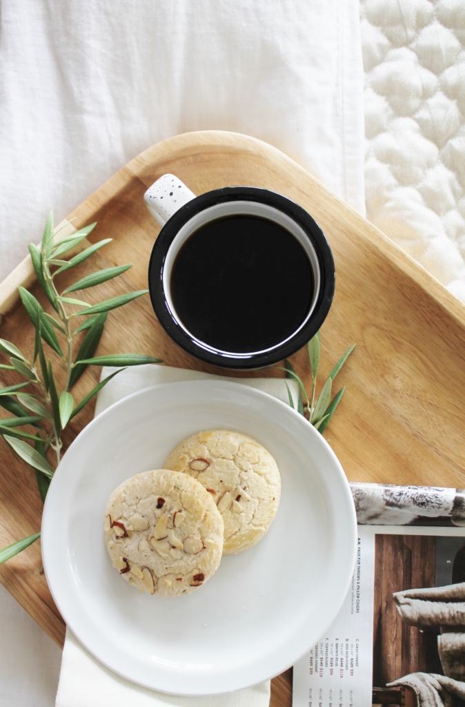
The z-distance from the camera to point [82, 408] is 0.424 meters.
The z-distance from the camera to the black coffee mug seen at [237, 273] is 0.391 meters.
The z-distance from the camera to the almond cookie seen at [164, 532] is 0.396 meters.
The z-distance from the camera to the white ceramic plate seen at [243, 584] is 0.415 meters.
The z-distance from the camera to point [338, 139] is 0.466 meters.
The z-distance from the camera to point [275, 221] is 0.394 meters.
